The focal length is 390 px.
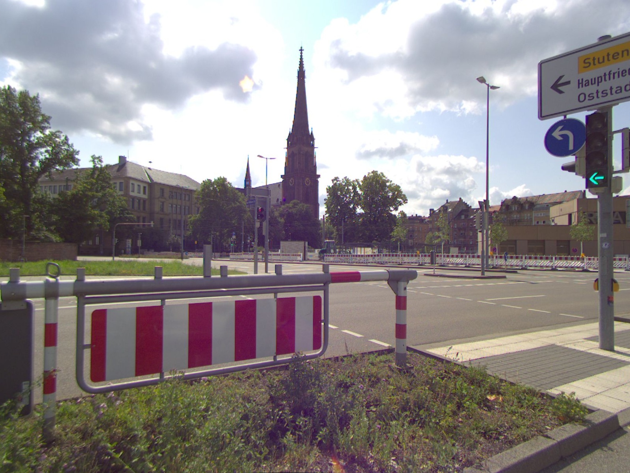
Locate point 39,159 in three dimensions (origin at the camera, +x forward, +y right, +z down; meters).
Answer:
(51.93, -38.41, -10.26)

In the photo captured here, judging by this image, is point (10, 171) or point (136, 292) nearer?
point (136, 292)

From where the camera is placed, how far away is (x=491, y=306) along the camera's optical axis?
9.73m

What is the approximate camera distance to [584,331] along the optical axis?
7.01 metres

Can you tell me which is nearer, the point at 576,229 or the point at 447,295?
the point at 447,295

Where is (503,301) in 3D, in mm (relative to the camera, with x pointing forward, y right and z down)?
(10588, 4979, 1657)

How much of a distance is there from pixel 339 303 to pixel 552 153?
16.9 feet

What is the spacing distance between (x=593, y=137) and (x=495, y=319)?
364 centimetres

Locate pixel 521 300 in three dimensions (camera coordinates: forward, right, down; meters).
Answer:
(10.95, 5.64, 1.69)

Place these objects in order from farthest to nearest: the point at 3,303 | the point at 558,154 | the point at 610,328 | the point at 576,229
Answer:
the point at 576,229, the point at 3,303, the point at 610,328, the point at 558,154

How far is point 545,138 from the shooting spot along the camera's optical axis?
6.71 meters

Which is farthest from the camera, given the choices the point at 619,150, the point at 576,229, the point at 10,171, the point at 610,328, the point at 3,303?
the point at 10,171

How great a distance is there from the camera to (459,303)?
398 inches

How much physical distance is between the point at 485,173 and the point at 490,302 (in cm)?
1906

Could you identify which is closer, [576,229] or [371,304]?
[371,304]

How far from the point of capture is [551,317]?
27.6 feet

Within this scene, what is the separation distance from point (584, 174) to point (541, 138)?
3.24 feet

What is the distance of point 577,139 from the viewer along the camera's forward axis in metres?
6.37

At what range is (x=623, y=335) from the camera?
6.79 m

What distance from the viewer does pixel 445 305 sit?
9.60 meters

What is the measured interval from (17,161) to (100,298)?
5736 centimetres

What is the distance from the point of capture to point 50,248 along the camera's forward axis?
42.8 m

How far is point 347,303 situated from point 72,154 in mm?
58231
